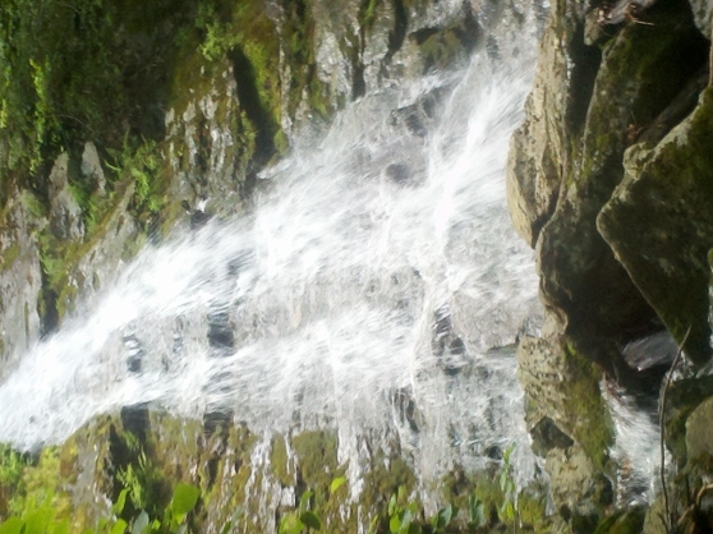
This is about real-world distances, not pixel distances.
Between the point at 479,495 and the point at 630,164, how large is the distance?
5.63ft

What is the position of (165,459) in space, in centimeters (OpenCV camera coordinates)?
(-127, 128, 524)

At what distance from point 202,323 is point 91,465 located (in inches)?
53.1

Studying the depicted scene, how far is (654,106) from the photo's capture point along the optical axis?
2821 millimetres

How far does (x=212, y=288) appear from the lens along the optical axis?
519 cm

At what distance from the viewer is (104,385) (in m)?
5.75

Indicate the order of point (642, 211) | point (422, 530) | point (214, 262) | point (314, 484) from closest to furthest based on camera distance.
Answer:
point (642, 211) → point (422, 530) → point (314, 484) → point (214, 262)

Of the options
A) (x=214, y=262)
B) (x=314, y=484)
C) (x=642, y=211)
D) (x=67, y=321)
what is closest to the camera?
(x=642, y=211)

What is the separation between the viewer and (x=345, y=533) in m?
4.10

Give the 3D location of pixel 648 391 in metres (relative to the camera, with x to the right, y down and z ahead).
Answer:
(1.07, 0.46, 3.00)

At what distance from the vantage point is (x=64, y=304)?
254 inches

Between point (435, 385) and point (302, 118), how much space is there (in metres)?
1.99

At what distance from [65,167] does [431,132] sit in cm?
354

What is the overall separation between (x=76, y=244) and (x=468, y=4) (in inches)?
151

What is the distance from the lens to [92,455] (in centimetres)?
544

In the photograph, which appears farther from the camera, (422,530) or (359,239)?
(359,239)

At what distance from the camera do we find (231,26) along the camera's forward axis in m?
5.51

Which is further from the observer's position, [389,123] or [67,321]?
[67,321]

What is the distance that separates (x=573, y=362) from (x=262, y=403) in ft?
7.22

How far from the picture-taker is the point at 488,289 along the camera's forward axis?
3.76 metres

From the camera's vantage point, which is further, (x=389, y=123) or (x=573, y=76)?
(x=389, y=123)

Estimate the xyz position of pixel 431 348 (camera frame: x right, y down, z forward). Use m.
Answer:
(0.37, 0.40, 3.96)

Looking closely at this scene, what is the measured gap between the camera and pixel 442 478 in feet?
12.5
